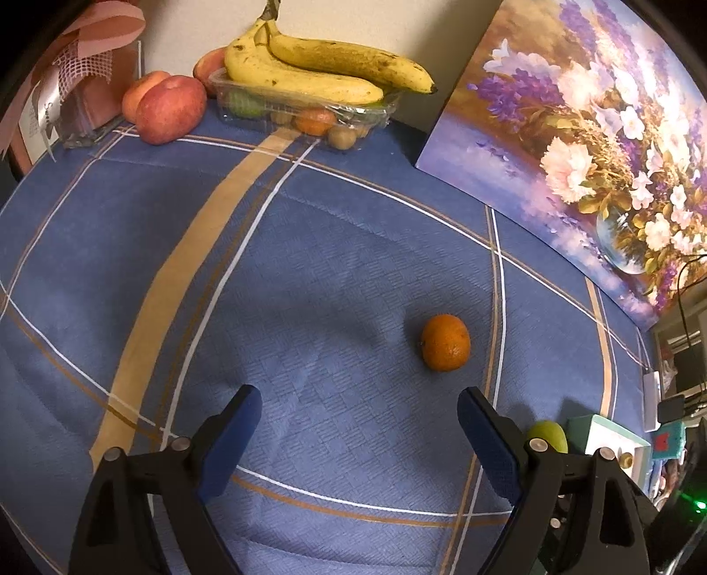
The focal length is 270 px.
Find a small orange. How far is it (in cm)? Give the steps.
Pixel: (445, 340)
Edges: (442, 314), (449, 371)
Span in the image = √((449 - 442)² + (371 - 314)²) = 57 px
Actual span ≈ 3.4 cm
Distance from the camera = focal length · actual span / span in the image = 270 · 3.4 / 57 = 16.1 cm
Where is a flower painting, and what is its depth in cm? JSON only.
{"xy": [558, 150], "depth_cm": 18.3}
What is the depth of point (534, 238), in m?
0.27
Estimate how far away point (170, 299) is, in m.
0.14
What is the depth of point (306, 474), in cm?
12.6
